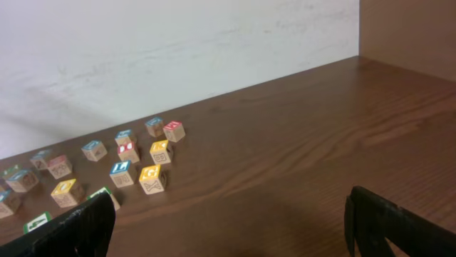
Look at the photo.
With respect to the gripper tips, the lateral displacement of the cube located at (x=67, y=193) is 0.25 metres to the left.
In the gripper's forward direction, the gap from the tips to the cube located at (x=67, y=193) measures 0.21 metres.
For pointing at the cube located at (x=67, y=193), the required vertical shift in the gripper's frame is down.
